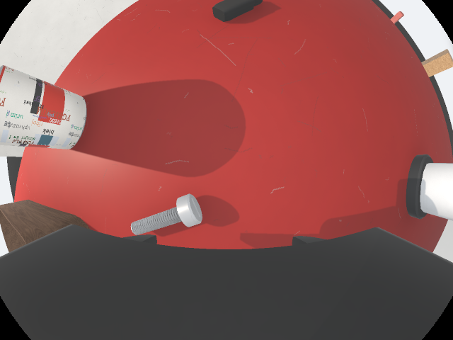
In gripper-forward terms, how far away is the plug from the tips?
Close to 0.024 m.
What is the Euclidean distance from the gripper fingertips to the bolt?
Looks like 0.045 m.
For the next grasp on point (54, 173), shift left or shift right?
left
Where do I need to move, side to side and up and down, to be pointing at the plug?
Move the gripper 0.008 m right and 0.195 m up.
